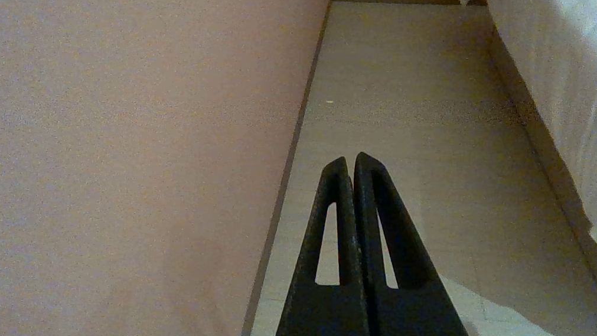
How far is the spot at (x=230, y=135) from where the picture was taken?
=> Close to 71.2cm.
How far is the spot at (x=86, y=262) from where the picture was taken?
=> Close to 34.4cm.
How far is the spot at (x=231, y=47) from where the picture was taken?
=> Close to 68.3cm.
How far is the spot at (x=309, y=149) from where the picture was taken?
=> Close to 137.5cm.
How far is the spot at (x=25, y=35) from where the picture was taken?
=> Close to 27.2cm.
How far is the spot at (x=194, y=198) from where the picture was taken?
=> Close to 56.5cm.
